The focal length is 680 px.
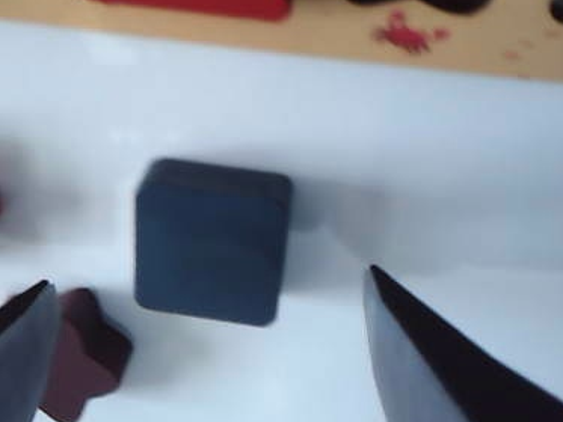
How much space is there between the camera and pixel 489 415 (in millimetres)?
74

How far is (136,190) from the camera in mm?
141

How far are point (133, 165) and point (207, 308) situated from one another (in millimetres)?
36

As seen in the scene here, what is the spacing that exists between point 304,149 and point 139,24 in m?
0.043

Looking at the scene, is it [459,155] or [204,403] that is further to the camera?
[204,403]

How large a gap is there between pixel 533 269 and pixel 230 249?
0.068m

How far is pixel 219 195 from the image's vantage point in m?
0.140

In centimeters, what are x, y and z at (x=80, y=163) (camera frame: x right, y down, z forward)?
(-4.5, -1.1, 15.1)

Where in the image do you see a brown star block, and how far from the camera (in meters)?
(82, 351), 0.164 meters

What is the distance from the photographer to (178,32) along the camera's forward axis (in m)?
0.127

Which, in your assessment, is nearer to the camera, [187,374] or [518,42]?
[518,42]

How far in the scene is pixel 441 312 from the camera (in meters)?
0.166

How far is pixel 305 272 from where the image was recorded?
0.163 m

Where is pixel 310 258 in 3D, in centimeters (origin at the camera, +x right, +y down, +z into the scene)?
(0.7, 1.1, 16.1)

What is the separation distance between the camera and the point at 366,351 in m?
0.174

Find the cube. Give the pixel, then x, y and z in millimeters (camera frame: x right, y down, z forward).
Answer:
(212, 241), at (-15, 7, 145)

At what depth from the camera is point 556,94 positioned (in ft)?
0.444

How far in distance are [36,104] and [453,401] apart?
0.351 feet

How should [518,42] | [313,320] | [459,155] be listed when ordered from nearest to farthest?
[518,42] → [459,155] → [313,320]
